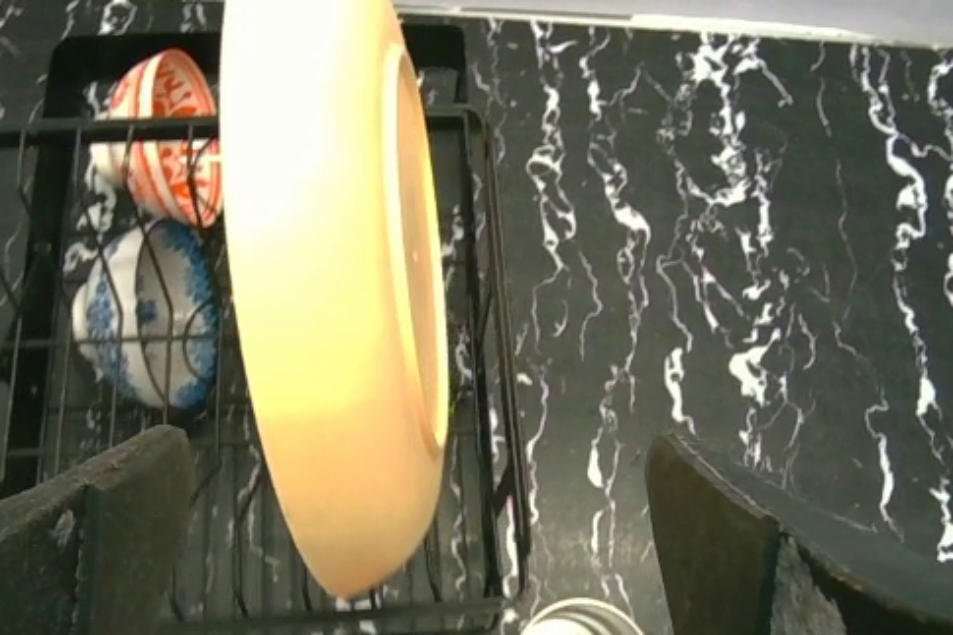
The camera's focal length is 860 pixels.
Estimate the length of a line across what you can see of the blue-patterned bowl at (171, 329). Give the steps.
True size: about 10.1 cm
Edge pixels: (145, 225), (145, 404)
Size in the image = 404 - 225 = 179 px
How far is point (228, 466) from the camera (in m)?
0.556
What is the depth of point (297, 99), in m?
0.173
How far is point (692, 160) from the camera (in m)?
0.648
